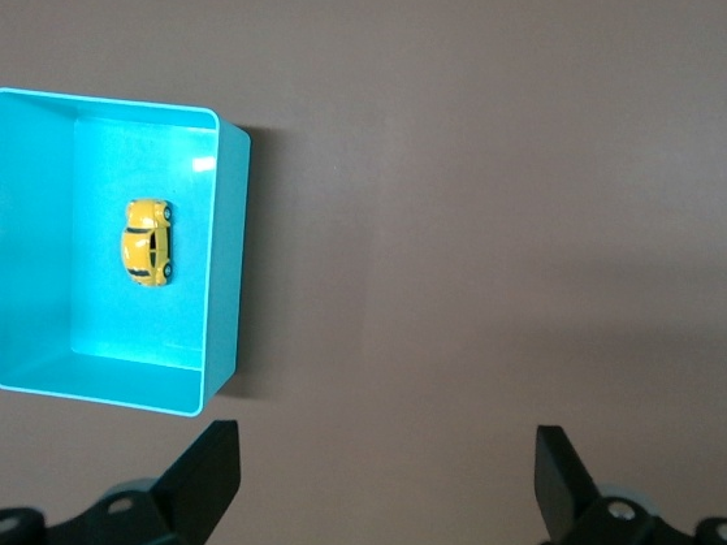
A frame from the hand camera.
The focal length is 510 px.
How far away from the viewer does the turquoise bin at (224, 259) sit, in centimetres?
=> I'd estimate 54.4 centimetres.
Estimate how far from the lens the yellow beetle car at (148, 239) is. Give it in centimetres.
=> Close to 57.9 centimetres.
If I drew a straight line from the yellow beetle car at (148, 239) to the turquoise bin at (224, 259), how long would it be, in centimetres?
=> It's about 11.0 centimetres.
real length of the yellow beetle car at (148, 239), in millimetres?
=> Maybe 101 millimetres.
